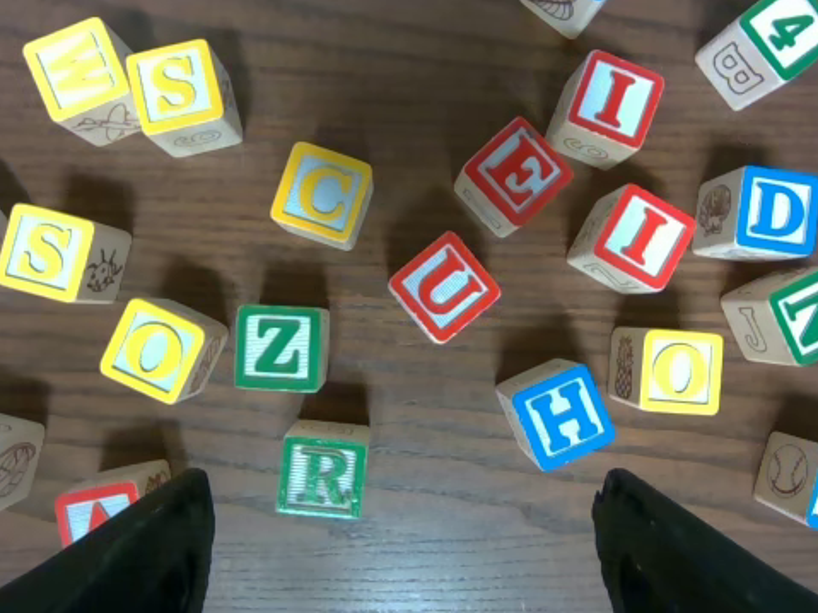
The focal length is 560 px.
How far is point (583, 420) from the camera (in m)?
0.20
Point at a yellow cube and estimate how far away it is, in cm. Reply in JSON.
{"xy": [325, 186], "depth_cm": 19.7}
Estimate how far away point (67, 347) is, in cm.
22.3
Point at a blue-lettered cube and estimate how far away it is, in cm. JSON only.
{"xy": [550, 398], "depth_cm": 19.8}
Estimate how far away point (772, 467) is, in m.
0.22
